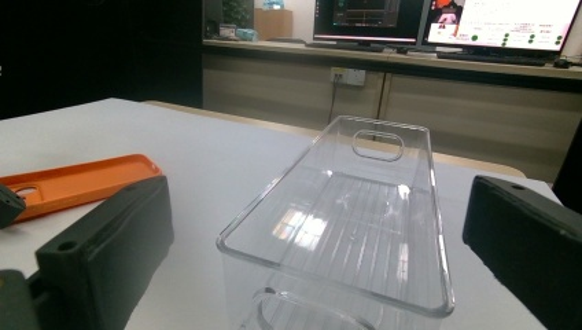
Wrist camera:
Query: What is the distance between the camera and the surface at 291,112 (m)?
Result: 1.65 metres
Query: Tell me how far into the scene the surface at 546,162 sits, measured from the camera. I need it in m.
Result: 1.31 metres
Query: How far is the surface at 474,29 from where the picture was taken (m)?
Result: 1.48 metres
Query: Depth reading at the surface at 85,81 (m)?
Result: 1.29 metres
